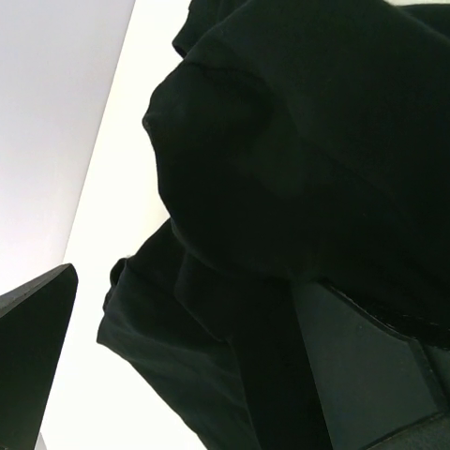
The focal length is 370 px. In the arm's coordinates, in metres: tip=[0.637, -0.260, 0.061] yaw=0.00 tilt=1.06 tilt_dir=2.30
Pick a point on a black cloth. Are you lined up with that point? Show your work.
Black cloth: at (314, 127)
Going straight down, the gripper lands at: (182, 273)
Error right in the picture ≈ 0.054 m
Error up in the picture ≈ 0.054 m
Picture right, in the arm's axes = (cos(yaw), sin(yaw)) = (cos(0.00), sin(0.00)) = (1.000, 0.000)
Picture up, in the arm's axes = (-sin(yaw), cos(yaw)) = (0.000, 1.000)
Move = error right · picture right + error up · picture up = 0.054 · (1.000, 0.000) + 0.054 · (0.000, 1.000) = (0.054, 0.054) m
Target = tip + move = (0.637, -0.260) + (0.054, 0.054) = (0.691, -0.206) m
Distance to move = √(0.054² + 0.054²) = 0.076 m
Lined up (within 0.02 m)? 0.076 ≥ 0.02, so no
